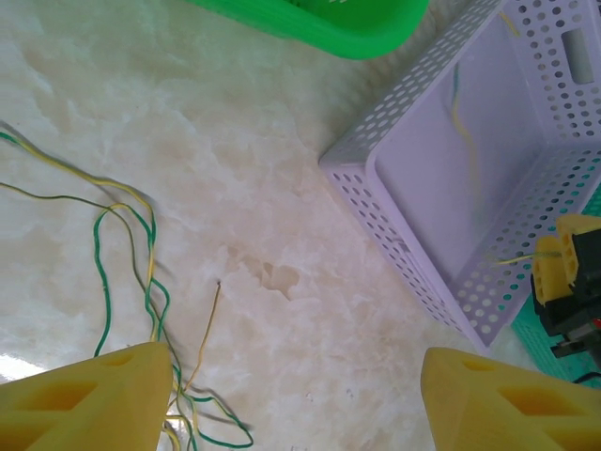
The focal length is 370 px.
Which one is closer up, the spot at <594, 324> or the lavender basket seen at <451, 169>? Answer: spot at <594, 324>
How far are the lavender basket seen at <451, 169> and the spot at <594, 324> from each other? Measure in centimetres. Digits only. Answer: 20.8
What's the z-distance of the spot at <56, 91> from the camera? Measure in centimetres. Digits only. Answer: 22.9
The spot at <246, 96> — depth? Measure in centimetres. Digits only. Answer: 29.1
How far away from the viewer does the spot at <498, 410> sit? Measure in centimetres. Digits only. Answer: 6.2
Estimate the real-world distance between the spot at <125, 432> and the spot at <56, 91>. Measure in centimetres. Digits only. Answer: 23.3
